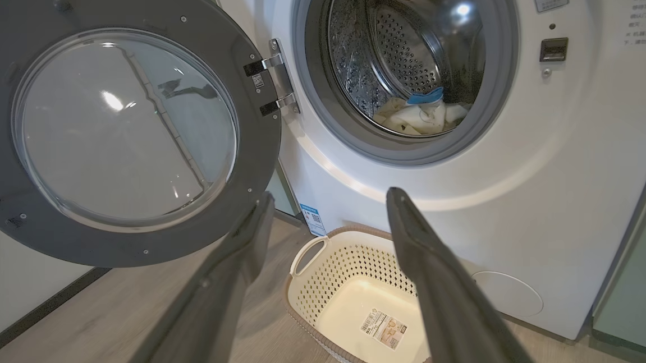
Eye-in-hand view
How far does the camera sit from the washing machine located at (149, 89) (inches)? Around 15.8in.
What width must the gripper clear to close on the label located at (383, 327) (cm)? Best guess: 5.1cm.
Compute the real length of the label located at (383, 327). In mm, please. I make the label located at (383, 327) about 78mm.
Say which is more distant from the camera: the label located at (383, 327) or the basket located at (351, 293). My answer is the basket.
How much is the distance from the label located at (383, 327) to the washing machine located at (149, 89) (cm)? approx 59.1cm
